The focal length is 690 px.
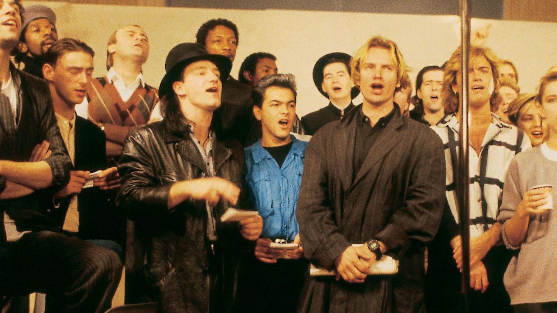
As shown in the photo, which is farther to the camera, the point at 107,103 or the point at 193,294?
the point at 107,103

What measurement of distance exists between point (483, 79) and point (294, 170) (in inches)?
40.5

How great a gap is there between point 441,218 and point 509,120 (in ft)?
3.34

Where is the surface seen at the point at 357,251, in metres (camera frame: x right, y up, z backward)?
(0.28, -0.33, -2.37)

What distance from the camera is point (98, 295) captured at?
2.41 metres

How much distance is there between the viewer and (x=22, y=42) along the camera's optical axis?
3.86 m

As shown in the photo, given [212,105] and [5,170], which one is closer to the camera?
[5,170]

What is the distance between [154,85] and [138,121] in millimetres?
683

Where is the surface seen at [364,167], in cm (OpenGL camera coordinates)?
(32, -4, -254)

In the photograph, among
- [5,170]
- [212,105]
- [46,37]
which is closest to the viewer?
[5,170]

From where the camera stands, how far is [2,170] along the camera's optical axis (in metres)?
2.40

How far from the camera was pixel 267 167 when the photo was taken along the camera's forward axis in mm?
2927

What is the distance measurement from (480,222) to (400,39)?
1786 mm

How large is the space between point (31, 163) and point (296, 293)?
3.64 feet

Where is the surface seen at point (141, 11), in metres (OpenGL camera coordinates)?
(-0.84, 0.91, -4.42)

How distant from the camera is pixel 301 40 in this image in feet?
14.3

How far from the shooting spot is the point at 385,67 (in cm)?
268

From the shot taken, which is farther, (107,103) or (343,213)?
(107,103)

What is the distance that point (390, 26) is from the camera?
4.32m

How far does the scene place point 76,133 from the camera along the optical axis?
3.29 meters

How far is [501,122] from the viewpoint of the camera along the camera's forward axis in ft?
10.0

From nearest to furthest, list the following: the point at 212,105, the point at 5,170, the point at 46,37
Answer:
the point at 5,170, the point at 212,105, the point at 46,37

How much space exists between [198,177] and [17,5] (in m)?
0.91
